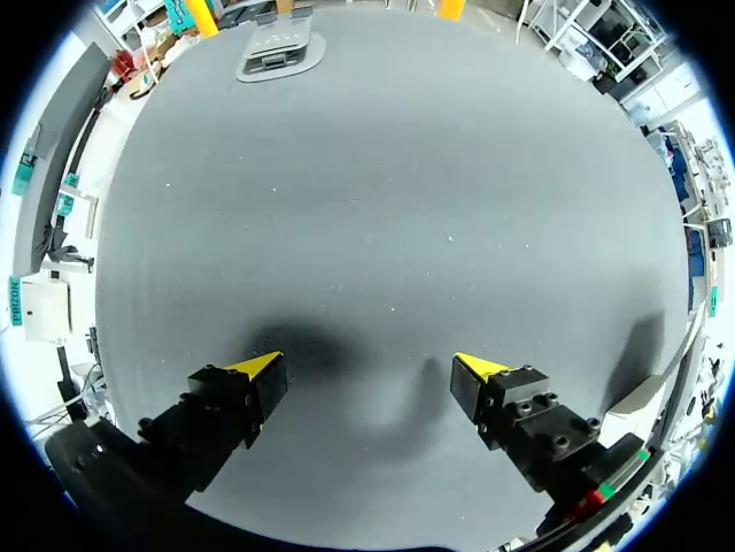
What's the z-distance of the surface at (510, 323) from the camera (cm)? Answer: The surface at (510, 323) lies at roughly 13.6 cm from the camera.
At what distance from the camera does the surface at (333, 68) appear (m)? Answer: Along the camera's viewing axis, the surface at (333, 68) is 0.144 m out.
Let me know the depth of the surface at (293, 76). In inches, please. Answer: Along the camera's viewing axis, the surface at (293, 76) is 5.6 in out.
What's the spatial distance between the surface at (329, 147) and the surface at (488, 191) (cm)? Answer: Taking depth into account, the surface at (329, 147) and the surface at (488, 191) are 10.8 cm apart.
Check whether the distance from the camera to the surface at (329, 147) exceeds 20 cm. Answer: no
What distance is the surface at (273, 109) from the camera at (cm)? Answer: The surface at (273, 109) is at a depth of 13.8 cm.
